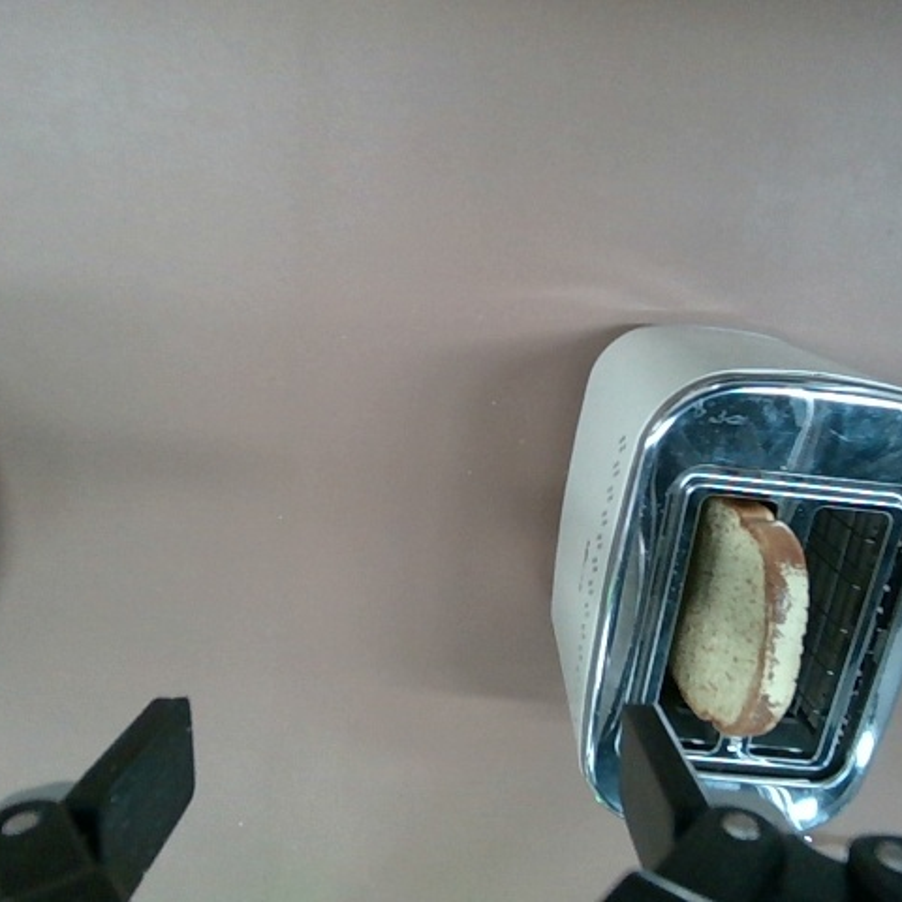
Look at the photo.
**Question:** How far the fingers are from the toaster at 607,564?
**Answer:** Approx. 0.200 meters

